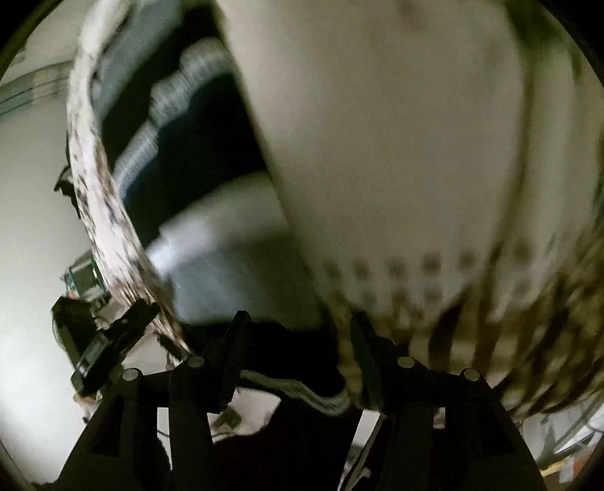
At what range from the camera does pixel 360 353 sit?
9.5cm

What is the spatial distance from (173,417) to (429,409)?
0.073m

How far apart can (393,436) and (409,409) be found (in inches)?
0.44

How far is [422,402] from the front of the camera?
0.177ft

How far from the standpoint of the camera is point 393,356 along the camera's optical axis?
0.253ft

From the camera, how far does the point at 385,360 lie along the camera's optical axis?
0.076 metres

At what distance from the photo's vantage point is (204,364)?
0.072 meters

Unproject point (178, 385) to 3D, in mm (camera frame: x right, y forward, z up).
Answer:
(-39, 59, -42)

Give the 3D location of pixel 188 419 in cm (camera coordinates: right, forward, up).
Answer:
(-3.0, 4.6, -4.4)

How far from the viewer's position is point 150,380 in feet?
0.206

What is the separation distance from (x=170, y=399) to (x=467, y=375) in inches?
3.90

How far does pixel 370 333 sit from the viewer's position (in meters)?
0.095

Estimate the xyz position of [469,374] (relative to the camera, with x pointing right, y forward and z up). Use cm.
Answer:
(6.0, 5.9, -4.2)

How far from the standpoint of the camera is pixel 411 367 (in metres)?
0.069

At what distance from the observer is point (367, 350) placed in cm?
8.6
